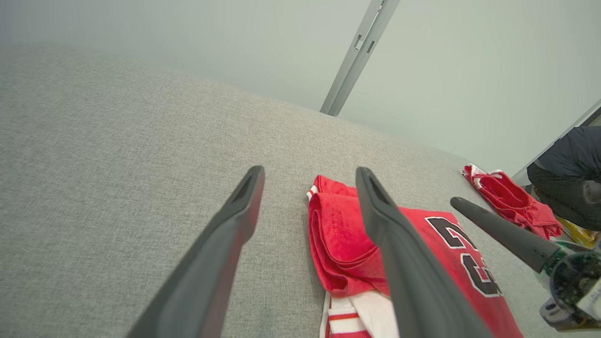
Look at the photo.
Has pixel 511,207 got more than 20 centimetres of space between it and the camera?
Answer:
Yep
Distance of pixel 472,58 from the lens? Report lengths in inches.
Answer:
Roughly 28.8 inches
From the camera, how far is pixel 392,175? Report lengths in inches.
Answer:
Roughly 14.4 inches
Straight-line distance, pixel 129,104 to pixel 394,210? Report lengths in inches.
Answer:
Roughly 12.4 inches
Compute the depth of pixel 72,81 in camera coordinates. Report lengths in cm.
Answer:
Roughly 26.5 centimetres
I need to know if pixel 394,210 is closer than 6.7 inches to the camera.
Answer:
Yep
